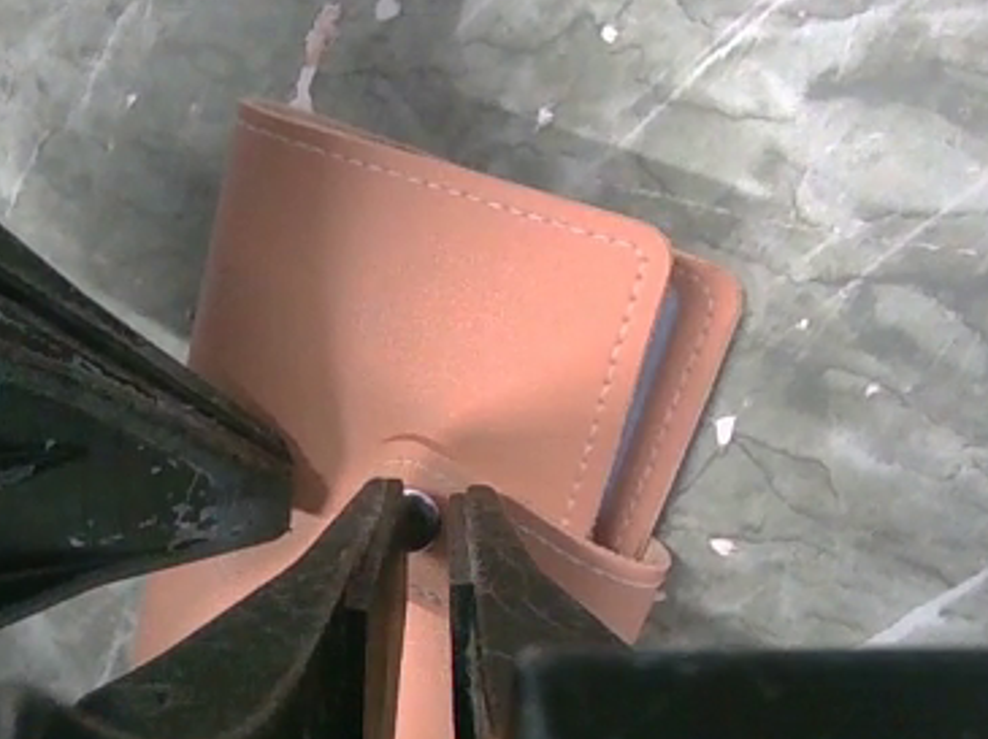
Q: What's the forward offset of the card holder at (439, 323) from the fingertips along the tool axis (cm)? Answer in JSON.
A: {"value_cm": 1.8}
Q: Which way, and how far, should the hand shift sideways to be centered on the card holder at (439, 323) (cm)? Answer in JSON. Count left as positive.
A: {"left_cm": 0.1}
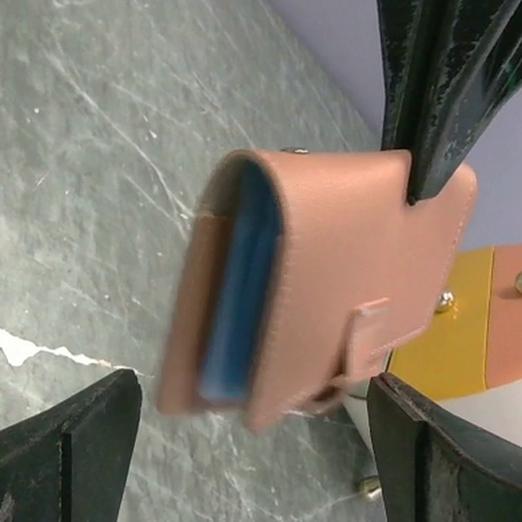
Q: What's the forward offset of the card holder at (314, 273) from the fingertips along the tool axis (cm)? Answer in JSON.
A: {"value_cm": 0.6}
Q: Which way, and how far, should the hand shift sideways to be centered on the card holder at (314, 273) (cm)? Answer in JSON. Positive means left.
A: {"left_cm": -1.3}
